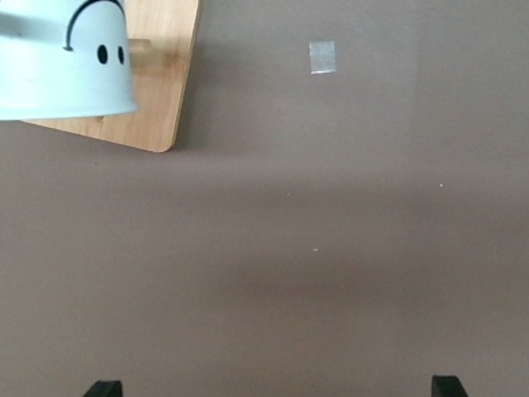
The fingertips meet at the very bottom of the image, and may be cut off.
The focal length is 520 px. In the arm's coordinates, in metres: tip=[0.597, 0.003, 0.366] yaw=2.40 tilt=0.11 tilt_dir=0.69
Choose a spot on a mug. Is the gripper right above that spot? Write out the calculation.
Mug: at (45, 55)
Spot straight below the gripper: (308, 183)
Gap right in the picture ≈ -0.109 m
Gap up in the picture ≈ 0.110 m
Picture right, in the arm's axes = (cos(yaw), sin(yaw)) = (cos(2.40), sin(2.40)) = (-0.737, 0.675)
Picture up, in the arm's axes = (-sin(yaw), cos(yaw)) = (-0.675, -0.737)
Move = gap right × picture right + gap up × picture up = -0.109 × (-0.737, 0.675) + 0.110 × (-0.675, -0.737) = (0.006, -0.155) m
New position = tip + move = (0.597, 0.003) + (0.006, -0.155) = (0.603, -0.152) m
Length of the move = √(0.006² + (-0.155)²) = 0.155 m
Lined up (within 0.02 m)? 0.155 ≥ 0.02, so no
